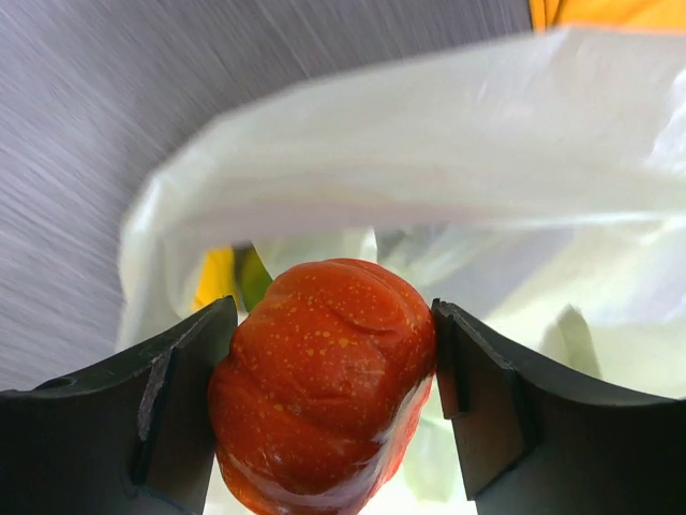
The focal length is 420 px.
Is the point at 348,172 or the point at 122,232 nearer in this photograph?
the point at 122,232

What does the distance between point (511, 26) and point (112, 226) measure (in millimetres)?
271

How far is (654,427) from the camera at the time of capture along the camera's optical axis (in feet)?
0.153

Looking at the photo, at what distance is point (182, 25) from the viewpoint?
7.47 inches

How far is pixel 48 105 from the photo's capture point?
0.610 feet

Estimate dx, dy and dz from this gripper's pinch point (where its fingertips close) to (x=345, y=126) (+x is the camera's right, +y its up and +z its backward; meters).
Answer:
(0.003, 0.098, -0.106)

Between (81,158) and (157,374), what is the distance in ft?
0.545

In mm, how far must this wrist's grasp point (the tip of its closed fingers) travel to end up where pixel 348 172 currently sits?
147

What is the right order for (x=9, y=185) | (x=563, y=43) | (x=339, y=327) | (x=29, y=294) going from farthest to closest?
(x=563, y=43) → (x=29, y=294) → (x=9, y=185) → (x=339, y=327)

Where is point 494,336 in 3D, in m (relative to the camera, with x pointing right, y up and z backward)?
(0.038, -0.020, -0.106)

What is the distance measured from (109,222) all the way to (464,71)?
231 millimetres

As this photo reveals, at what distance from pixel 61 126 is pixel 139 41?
0.176 ft

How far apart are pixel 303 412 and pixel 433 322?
5.3 cm

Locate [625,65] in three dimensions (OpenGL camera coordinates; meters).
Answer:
(0.192, 0.131, -0.284)

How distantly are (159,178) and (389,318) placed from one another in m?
0.167

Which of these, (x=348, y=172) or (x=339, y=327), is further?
(x=348, y=172)

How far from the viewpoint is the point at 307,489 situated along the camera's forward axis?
9.9 centimetres

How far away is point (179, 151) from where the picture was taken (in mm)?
223

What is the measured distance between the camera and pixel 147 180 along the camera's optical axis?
224mm

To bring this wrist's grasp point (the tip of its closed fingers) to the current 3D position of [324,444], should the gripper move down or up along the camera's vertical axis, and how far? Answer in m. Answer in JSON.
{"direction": "down", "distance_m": 0.027}

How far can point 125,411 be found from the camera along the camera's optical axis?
0.073m

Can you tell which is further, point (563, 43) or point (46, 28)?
point (563, 43)

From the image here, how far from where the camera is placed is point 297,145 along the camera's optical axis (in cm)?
25.0

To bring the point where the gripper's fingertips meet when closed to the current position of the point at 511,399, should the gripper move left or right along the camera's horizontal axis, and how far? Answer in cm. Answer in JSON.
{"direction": "right", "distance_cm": 3.6}

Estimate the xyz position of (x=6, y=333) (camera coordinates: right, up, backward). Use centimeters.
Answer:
(-19.6, -4.4, -24.2)

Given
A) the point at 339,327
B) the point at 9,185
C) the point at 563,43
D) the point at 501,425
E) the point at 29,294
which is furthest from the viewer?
the point at 563,43

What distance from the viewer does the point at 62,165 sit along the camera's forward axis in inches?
7.97
